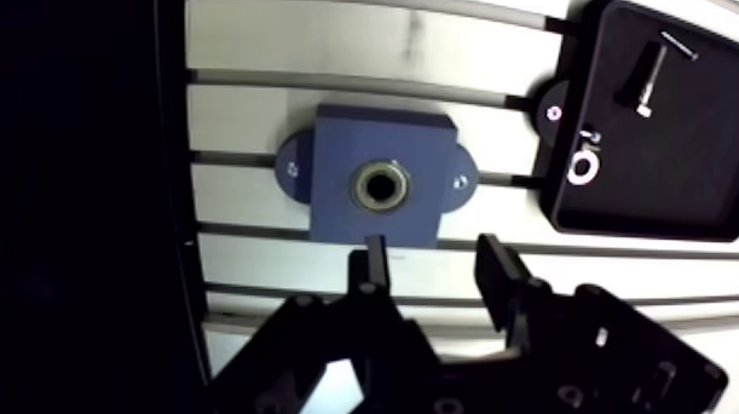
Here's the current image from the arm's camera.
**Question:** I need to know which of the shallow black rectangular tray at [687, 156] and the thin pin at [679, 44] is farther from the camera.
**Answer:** the shallow black rectangular tray

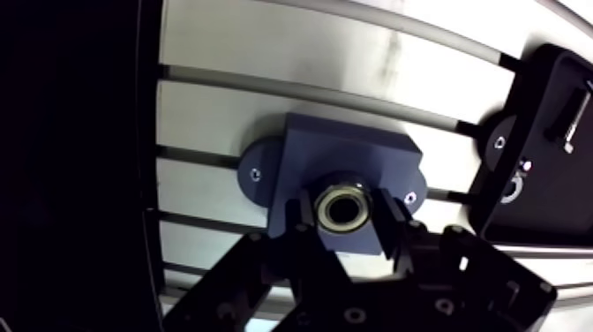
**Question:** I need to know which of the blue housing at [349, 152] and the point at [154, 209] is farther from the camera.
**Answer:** the point at [154, 209]

